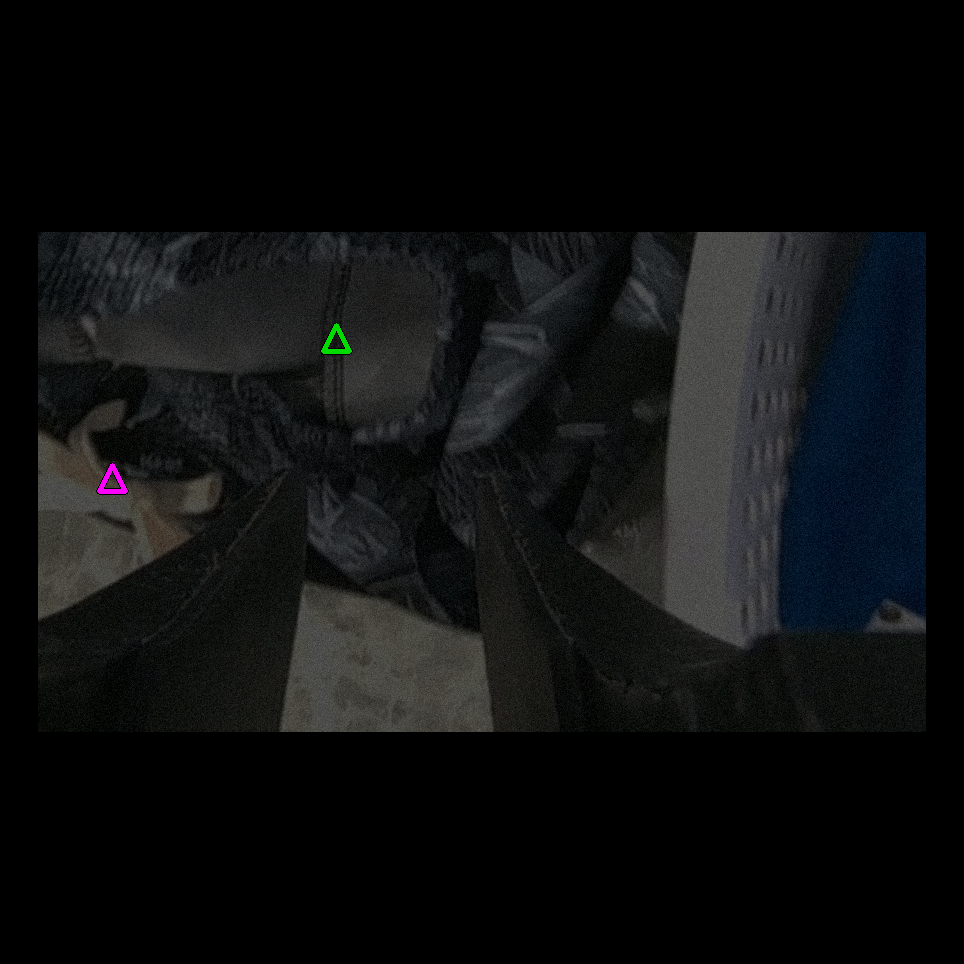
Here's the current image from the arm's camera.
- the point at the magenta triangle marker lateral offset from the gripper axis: left by 102 mm
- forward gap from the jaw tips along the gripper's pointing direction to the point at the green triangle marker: 105 mm
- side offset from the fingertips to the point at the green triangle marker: left by 22 mm
